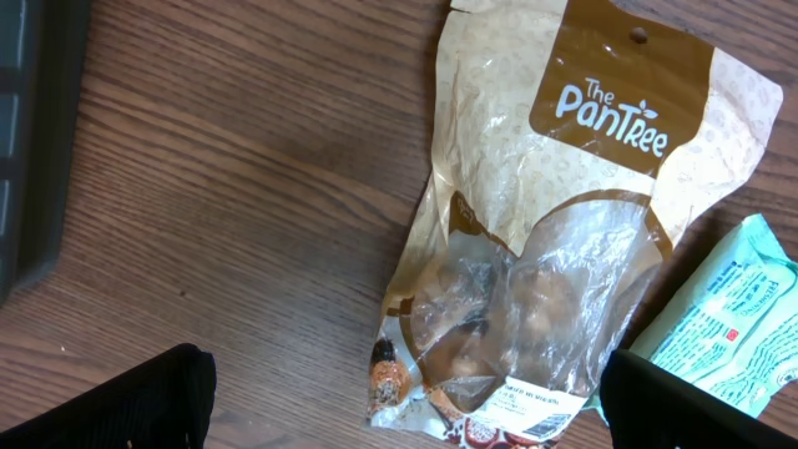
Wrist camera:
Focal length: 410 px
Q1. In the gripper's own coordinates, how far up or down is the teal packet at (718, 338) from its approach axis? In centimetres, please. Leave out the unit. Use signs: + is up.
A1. -5.7

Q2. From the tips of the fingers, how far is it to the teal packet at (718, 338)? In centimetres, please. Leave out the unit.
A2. 17.6

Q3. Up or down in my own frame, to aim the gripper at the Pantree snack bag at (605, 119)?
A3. up

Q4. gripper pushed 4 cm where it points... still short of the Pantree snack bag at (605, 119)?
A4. yes

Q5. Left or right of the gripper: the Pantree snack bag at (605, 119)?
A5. right

